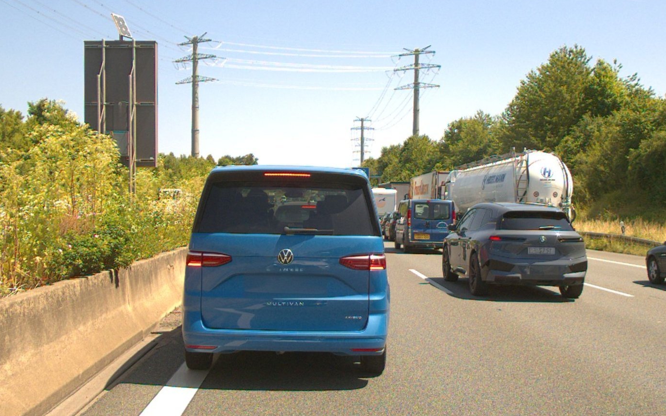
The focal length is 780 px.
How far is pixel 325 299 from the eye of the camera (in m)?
6.65

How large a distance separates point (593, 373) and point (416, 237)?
20899mm

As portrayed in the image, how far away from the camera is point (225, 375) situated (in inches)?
265

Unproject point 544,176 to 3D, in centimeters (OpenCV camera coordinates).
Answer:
(779, -108, 2876)

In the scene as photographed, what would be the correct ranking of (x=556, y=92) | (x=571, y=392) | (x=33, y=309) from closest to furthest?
(x=33, y=309) → (x=571, y=392) → (x=556, y=92)

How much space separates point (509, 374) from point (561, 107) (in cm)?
6475

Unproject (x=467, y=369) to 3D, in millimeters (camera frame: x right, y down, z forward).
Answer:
(1304, 1490, 7544)

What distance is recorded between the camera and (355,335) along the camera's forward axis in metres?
6.58

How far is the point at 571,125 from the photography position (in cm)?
6830

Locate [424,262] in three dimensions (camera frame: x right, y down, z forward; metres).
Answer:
(2.74, 1.55, 23.31)

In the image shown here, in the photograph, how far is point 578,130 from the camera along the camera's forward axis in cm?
6382

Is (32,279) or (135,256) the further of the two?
(135,256)

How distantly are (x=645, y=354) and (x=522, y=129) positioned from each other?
65.3 metres

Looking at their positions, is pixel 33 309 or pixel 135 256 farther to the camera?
pixel 135 256

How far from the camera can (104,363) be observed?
7.45 metres

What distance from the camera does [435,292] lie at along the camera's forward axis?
1472 cm

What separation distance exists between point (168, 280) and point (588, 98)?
6168 cm

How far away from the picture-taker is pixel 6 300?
5865 millimetres

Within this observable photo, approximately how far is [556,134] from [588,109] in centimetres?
403

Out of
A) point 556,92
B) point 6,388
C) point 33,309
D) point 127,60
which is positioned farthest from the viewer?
point 556,92

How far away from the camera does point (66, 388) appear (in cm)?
630

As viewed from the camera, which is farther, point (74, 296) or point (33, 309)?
point (74, 296)

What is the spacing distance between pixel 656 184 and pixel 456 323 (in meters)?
37.1
